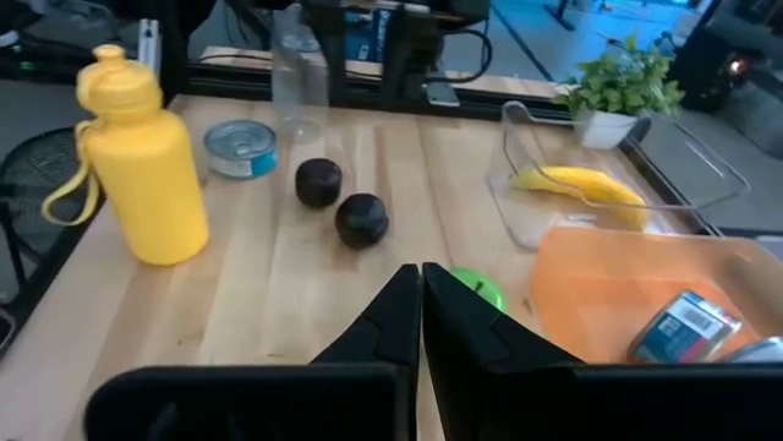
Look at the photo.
Which image half, right or left, should the arm drop a lid in so it is on the other side from the yellow bottle near (135, 141)? -> right
In normalised coordinates running from -1 at the right edge to +1 at the left edge, is the yellow bottle near (135, 141)'s horizontal coordinate positive or negative? -> positive
